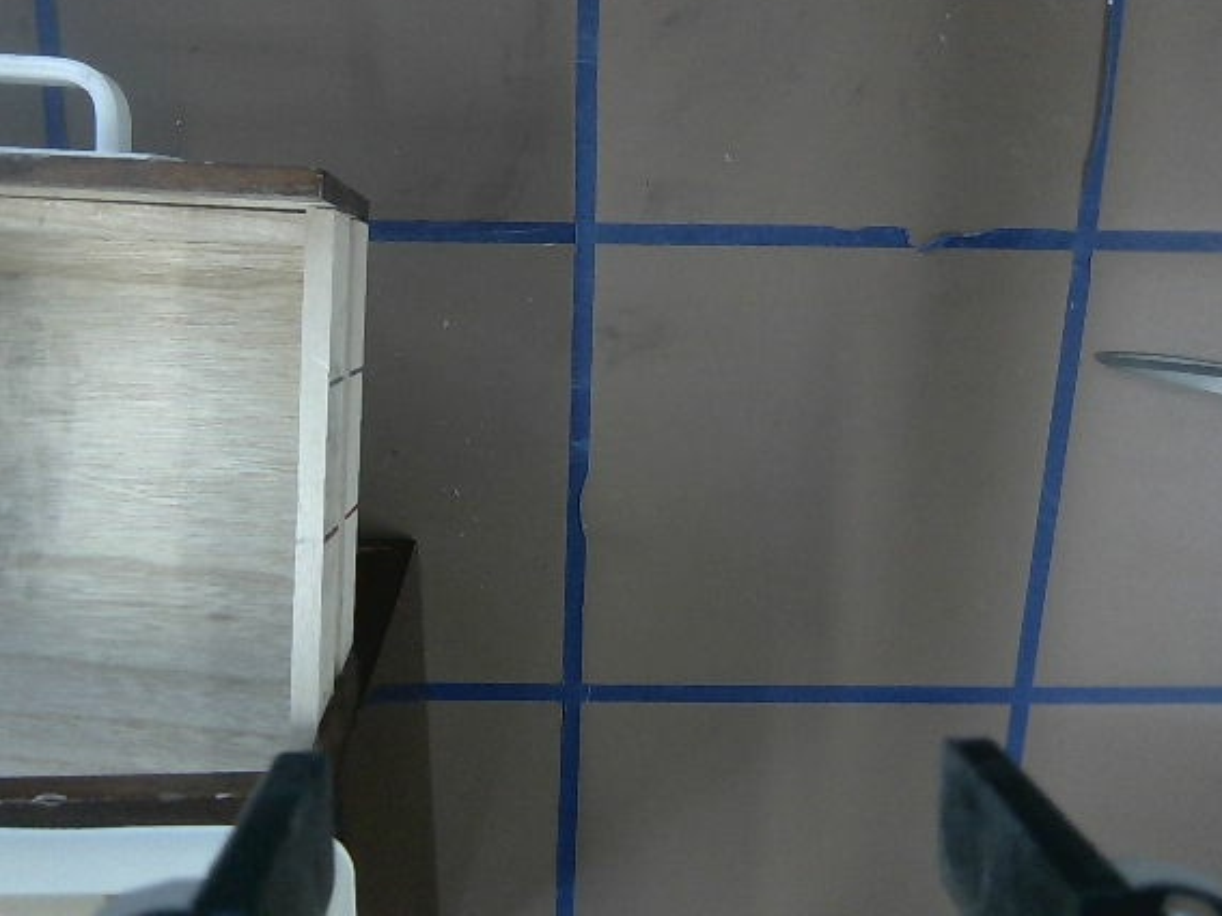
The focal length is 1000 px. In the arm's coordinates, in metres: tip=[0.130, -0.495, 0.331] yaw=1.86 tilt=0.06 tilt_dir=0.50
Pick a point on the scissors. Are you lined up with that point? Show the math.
Scissors: pixel (1162, 369)
Where the gripper would land: (573, 407)
Offset right in the picture ≈ 0.288 m
Offset up in the picture ≈ 0.010 m
Picture right, in the arm's axes = (cos(yaw), sin(yaw)) = (cos(1.86), sin(1.86)) = (-0.285, 0.958)
Picture up, in the arm's axes = (-sin(yaw), cos(yaw)) = (-0.958, -0.285)
Move = offset right * picture right + offset up * picture up = 0.288 * (-0.285, 0.958) + 0.010 * (-0.958, -0.285) = (-0.092, 0.273) m
Goal = tip + move = (0.130, -0.495) + (-0.092, 0.273) = (0.038, -0.222) m
Distance to move = sqrt((-0.092)^2 + 0.273^2) = 0.288 m
Lined up (within 0.02 m)? 0.288 >= 0.02, so no
